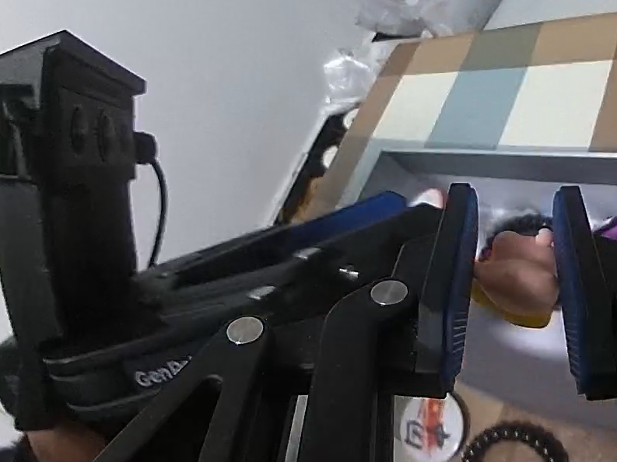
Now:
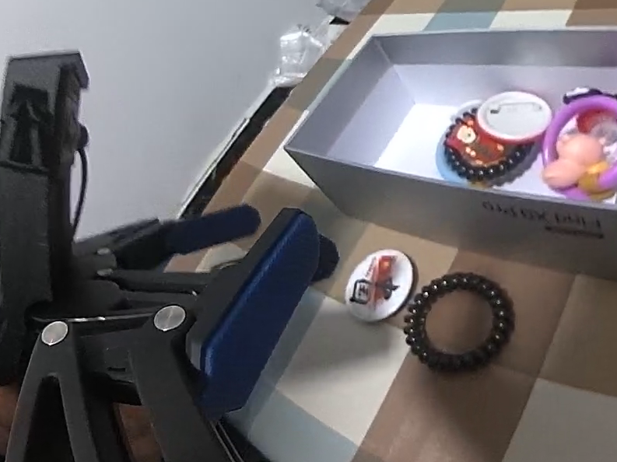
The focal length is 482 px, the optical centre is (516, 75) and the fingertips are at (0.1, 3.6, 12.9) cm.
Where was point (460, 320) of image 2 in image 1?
out of view
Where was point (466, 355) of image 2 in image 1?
out of view
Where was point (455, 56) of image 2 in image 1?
[477, 171]
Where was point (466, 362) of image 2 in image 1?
out of view
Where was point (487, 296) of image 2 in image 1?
[540, 451]
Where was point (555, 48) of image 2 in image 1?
[595, 167]
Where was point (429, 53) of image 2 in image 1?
[449, 164]
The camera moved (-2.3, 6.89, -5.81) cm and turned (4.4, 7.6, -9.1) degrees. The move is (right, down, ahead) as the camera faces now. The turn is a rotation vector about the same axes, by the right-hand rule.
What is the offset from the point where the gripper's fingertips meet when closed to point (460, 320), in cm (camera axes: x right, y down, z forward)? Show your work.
In image 1: out of view, so can't triangulate
Depth by eye ≈ 20.1 cm
Right of the camera ≈ -2.6 cm
Down from the camera ≈ 11.4 cm
Offset = (right, down, depth) - fingertips = (-2.6, 11.4, 20.1) - (0.1, 3.6, 12.9) = (-2.7, 7.8, 7.2) cm
Would closing now pinch that exact spot? no
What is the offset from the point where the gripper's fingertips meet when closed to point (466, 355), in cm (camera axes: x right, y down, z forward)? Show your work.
In image 1: out of view, so can't triangulate
Depth by eye ≈ 18.0 cm
Right of the camera ≈ -2.1 cm
Down from the camera ≈ 11.9 cm
Offset = (right, down, depth) - fingertips = (-2.1, 11.9, 18.0) - (0.1, 3.6, 12.9) = (-2.2, 8.3, 5.1) cm
Would closing now pinch that exact spot? no
